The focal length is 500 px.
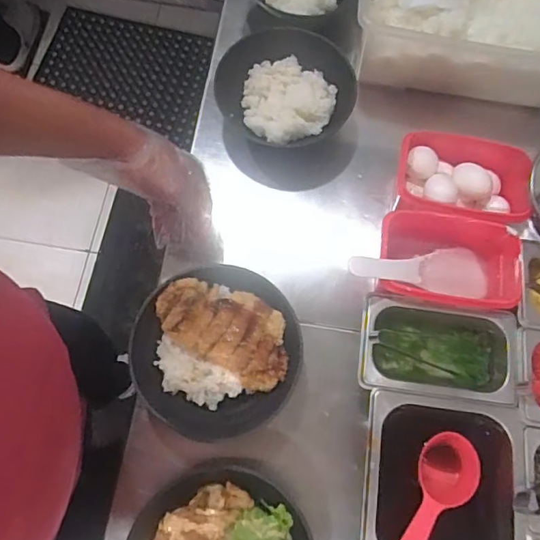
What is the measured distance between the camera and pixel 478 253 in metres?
0.633

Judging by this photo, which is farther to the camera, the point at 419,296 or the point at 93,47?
the point at 93,47

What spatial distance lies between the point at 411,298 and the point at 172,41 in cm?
140.5

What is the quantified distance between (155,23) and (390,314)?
1473 millimetres

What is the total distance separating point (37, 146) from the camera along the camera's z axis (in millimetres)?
489

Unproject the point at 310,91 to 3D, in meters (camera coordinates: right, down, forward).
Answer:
(0.055, -0.241, 0.659)

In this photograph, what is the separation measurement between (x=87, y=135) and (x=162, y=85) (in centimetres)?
126.6

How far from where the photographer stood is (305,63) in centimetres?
67.4

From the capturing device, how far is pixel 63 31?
5.282 ft

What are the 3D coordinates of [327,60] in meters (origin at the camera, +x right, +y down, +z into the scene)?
(0.078, -0.284, 0.658)

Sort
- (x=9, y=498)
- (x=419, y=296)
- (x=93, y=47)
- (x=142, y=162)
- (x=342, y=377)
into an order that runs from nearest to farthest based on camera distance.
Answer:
(x=9, y=498) < (x=142, y=162) < (x=419, y=296) < (x=342, y=377) < (x=93, y=47)

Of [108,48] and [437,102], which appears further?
[108,48]

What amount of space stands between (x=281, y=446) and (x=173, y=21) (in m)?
1.499

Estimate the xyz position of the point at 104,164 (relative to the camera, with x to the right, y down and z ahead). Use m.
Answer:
(-0.167, -0.108, 0.509)

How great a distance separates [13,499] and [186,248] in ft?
1.212

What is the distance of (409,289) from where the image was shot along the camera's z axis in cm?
56.1

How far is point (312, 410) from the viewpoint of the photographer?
619mm

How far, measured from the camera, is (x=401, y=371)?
602mm

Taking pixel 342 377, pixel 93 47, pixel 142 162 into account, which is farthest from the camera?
pixel 93 47

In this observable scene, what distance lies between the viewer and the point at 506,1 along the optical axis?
26.91 inches

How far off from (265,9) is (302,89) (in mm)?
142

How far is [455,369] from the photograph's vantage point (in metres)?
0.594

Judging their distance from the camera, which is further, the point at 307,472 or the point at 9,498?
the point at 307,472
